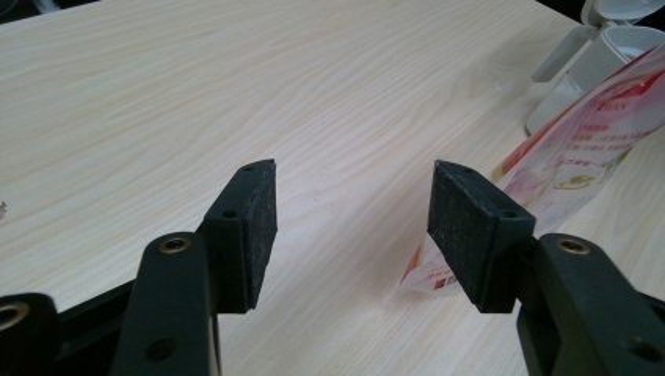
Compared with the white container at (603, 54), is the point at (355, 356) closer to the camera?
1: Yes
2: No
1: Yes
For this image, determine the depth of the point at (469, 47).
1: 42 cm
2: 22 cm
1: 42 cm
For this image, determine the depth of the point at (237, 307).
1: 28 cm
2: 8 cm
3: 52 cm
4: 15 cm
2: 8 cm
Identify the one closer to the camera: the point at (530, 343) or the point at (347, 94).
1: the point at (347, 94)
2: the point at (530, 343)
2: the point at (530, 343)
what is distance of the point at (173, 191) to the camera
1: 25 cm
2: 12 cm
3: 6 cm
1: 25 cm
